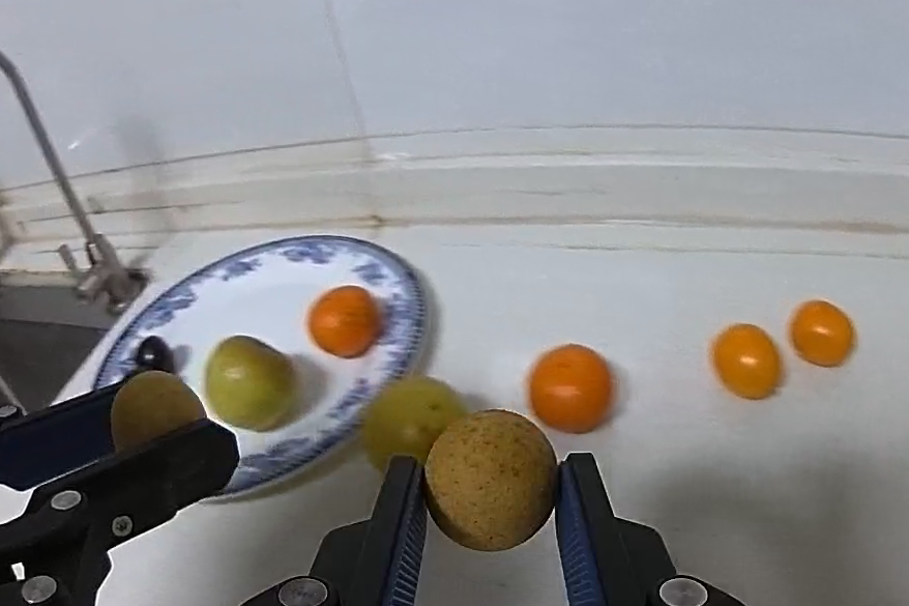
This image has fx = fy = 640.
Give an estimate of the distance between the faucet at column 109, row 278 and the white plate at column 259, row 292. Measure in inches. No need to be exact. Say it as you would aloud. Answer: Six inches.
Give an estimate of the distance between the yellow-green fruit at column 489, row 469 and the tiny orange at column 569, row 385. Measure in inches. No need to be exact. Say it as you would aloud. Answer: Six inches.
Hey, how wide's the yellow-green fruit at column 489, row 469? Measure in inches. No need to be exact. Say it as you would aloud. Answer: One inch.
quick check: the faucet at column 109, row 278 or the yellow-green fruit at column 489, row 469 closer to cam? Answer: The yellow-green fruit.
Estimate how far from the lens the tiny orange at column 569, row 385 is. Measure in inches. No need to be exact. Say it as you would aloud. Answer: Eleven inches.
